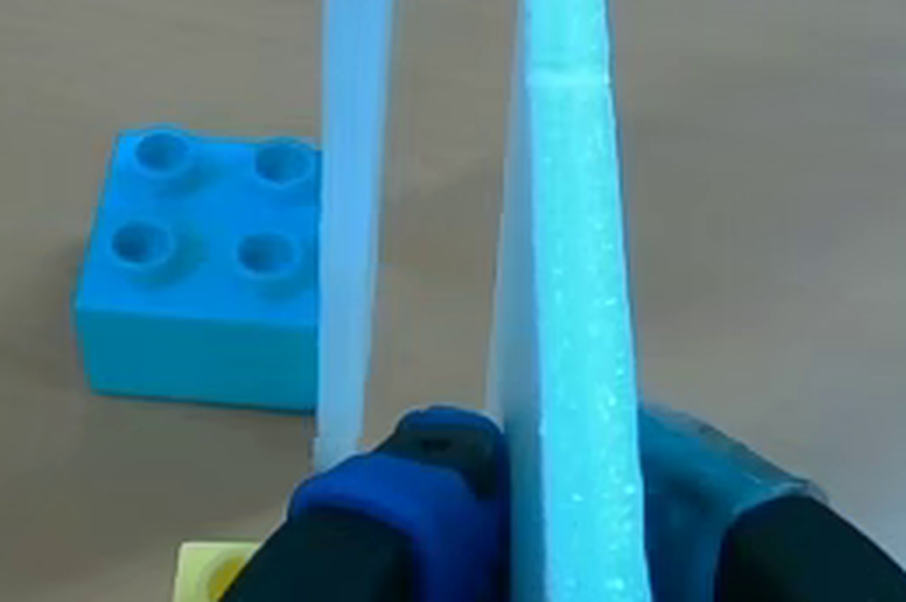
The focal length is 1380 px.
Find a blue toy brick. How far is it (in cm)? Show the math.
Position in the image: (197, 285)
Endpoints: (191, 401), (213, 136)
Size in the image = √((213 - 191)² + (401 - 136)²) = 266 px
Real size ≈ 3.3 cm
Depth = focal length × real size / size in the image = 1380 × 3.3 / 266 = 17.1 cm
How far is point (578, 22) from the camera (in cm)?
13.9
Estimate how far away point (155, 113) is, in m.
0.205
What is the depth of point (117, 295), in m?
0.160
